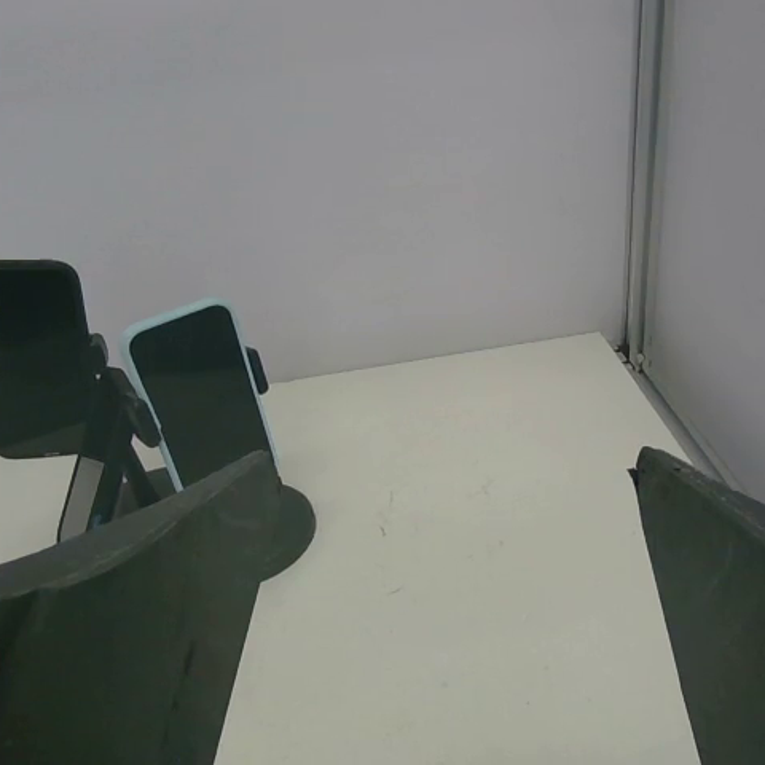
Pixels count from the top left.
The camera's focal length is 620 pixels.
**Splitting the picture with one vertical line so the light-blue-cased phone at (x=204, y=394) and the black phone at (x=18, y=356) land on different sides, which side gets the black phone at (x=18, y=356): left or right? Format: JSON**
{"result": "left"}

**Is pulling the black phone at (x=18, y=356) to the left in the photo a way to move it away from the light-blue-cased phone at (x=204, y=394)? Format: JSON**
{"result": "yes"}

